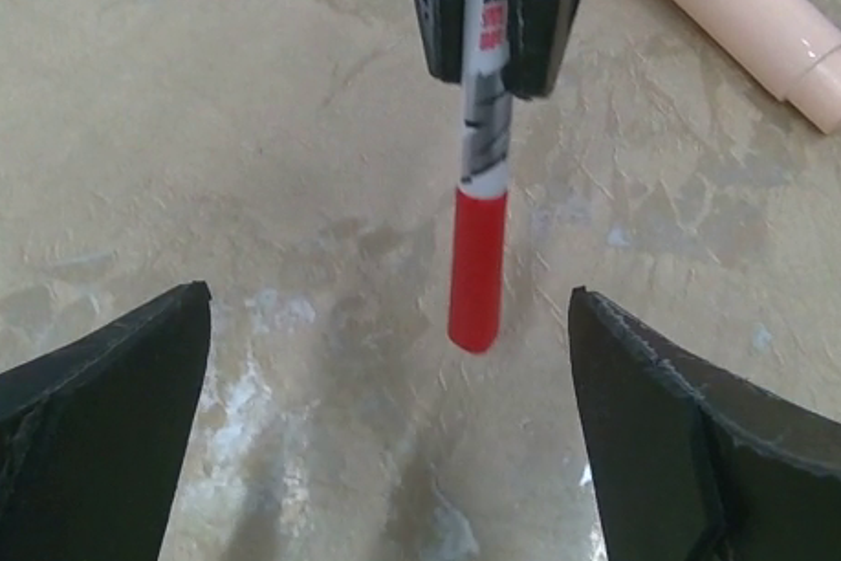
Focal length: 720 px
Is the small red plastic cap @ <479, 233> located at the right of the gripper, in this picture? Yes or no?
yes
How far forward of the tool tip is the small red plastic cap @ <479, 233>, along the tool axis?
0.5 inches or so.
